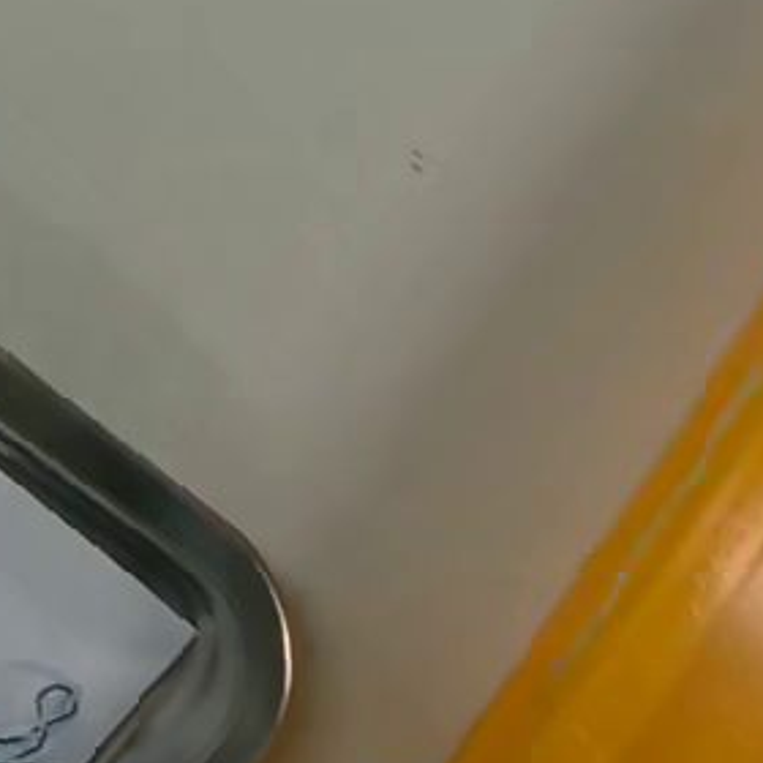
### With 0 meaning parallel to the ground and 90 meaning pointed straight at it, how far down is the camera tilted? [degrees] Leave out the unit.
79

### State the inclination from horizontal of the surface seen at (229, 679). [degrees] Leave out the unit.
74

